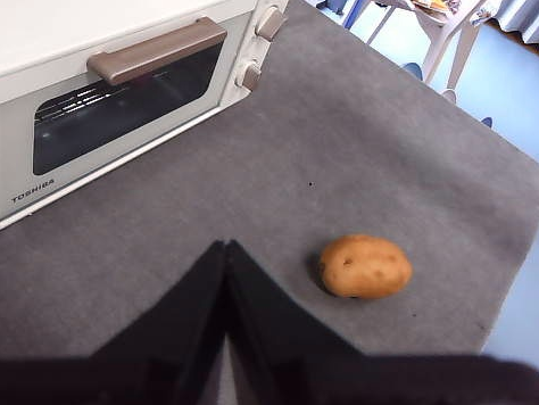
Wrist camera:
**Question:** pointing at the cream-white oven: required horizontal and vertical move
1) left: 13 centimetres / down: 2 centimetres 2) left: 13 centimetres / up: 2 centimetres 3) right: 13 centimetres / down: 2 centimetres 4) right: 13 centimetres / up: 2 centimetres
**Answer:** 2)

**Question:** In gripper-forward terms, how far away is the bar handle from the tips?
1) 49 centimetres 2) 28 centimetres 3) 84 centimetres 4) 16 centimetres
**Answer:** 2)

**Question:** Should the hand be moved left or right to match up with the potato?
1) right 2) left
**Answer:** 1)

